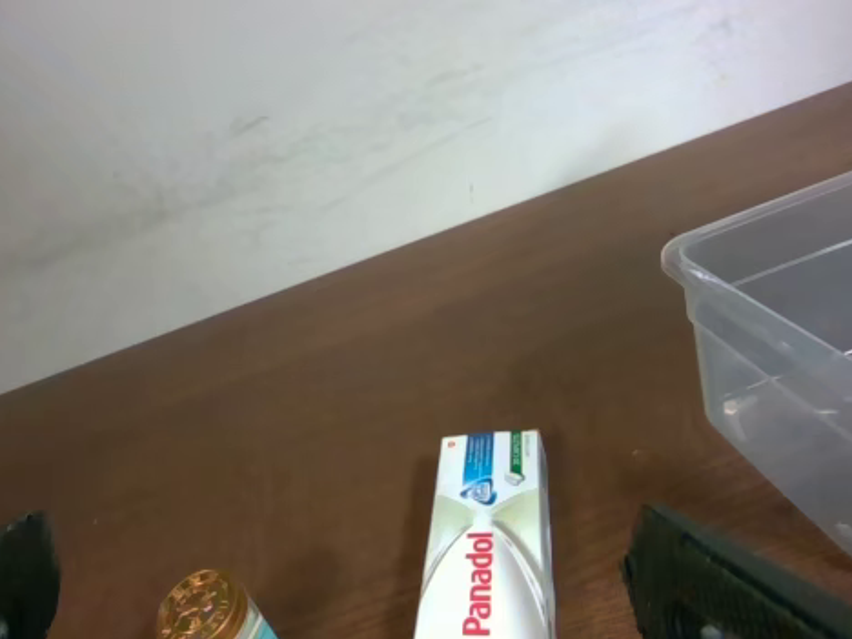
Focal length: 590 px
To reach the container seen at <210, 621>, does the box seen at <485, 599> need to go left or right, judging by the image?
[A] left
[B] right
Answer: A
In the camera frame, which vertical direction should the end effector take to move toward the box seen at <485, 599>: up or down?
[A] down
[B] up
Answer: A
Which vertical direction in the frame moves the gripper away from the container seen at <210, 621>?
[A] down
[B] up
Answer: B
